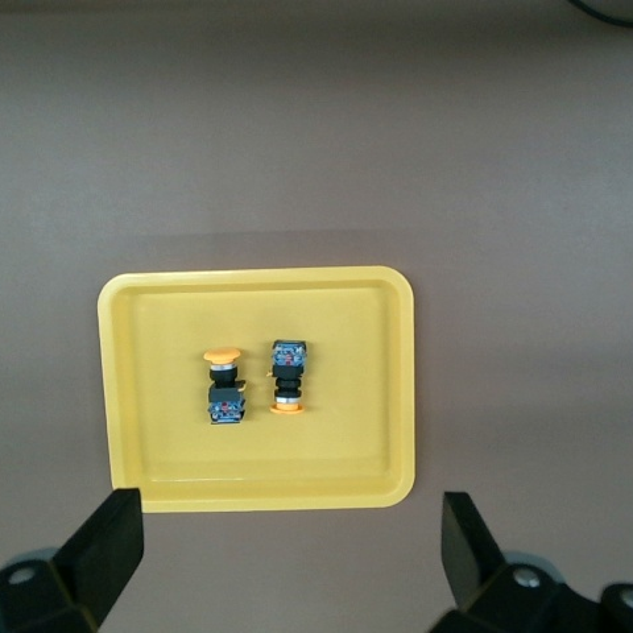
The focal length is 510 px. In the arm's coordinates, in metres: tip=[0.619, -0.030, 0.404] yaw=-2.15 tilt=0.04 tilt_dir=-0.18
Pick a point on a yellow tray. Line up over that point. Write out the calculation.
Yellow tray: at (342, 454)
Spot straight below the gripper: (324, 344)
Error right in the picture ≈ 0.019 m
Error up in the picture ≈ -0.127 m
Picture right, in the arm's axes = (cos(yaw), sin(yaw)) = (cos(-2.15), sin(-2.15)) = (-0.547, -0.837)
Picture up, in the arm's axes = (-sin(yaw), cos(yaw)) = (0.837, -0.547)
Move = error right * picture right + error up * picture up = 0.019 * (-0.547, -0.837) + (-0.127) * (0.837, -0.547) = (-0.117, 0.054) m
New position = tip + move = (0.619, -0.030) + (-0.117, 0.054) = (0.502, 0.024) m
Length of the move = sqrt((-0.117)^2 + 0.054^2) = 0.129 m
Lined up to begin with (within 0.02 m)? 0.129 >= 0.02, so no
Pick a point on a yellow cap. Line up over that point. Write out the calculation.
Yellow cap: at (220, 355)
Spot straight below the gripper: (324, 344)
Error right in the picture ≈ -0.110 m
Error up in the picture ≈ -0.007 m
Picture right, in the arm's axes = (cos(yaw), sin(yaw)) = (cos(-2.15), sin(-2.15)) = (-0.547, -0.837)
Picture up, in the arm's axes = (-sin(yaw), cos(yaw)) = (0.837, -0.547)
Move = error right * picture right + error up * picture up = -0.110 * (-0.547, -0.837) + (-0.007) * (0.837, -0.547) = (0.054, 0.096) m
New position = tip + move = (0.619, -0.030) + (0.054, 0.096) = (0.673, 0.066) m
Length of the move = sqrt(0.054^2 + 0.096^2) = 0.110 m
Lined up to begin with (within 0.02 m)? 0.110 >= 0.02, so no
